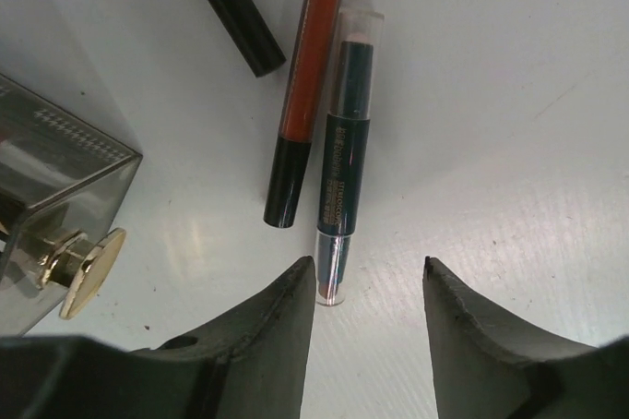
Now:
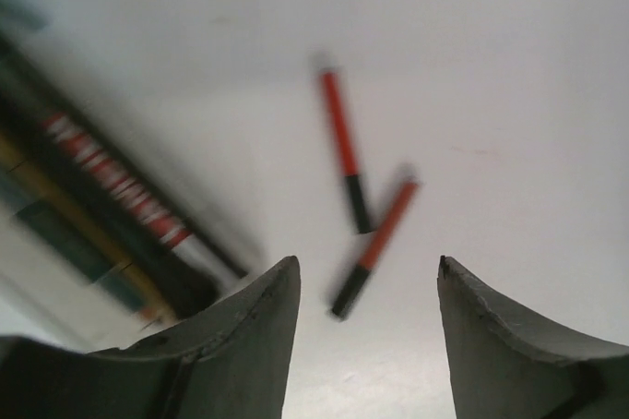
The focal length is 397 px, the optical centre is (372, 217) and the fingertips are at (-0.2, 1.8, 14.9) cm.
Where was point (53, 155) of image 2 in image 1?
out of view
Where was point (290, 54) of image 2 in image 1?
out of view
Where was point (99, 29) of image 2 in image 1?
out of view
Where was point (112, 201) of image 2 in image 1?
out of view
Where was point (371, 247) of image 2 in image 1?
[295, 104]
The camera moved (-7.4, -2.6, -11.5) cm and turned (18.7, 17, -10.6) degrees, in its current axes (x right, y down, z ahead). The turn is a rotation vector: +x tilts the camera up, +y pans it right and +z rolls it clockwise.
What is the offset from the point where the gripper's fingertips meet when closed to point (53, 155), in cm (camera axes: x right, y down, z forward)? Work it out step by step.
Match in image 1: out of view, so can't triangulate
Depth ~ 20.3 cm
Right of the camera ~ -16.5 cm
Down from the camera ~ -3.2 cm
Offset = (right, down, depth) - fingertips = (-16.5, -3.2, 20.3) - (-0.2, 1.8, 14.9) = (-16.3, -5.0, 5.4) cm
Is that point where the fingertips would close? no
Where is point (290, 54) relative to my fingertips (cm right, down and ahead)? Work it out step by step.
Match in image 1: out of view, so can't triangulate
Depth ~ 24.2 cm
Right of the camera = (x - centre x) * depth / focal length = (290 - 372) * 24.2 / 397 = -5.0 cm
Down from the camera = (y - centre y) * depth / focal length = (54 - 217) * 24.2 / 397 = -9.9 cm
Offset = (right, down, depth) - fingertips = (-5.0, -9.9, 24.2) - (-0.2, 1.8, 14.9) = (-4.8, -11.7, 9.3) cm
Is that point where the fingertips would close? no
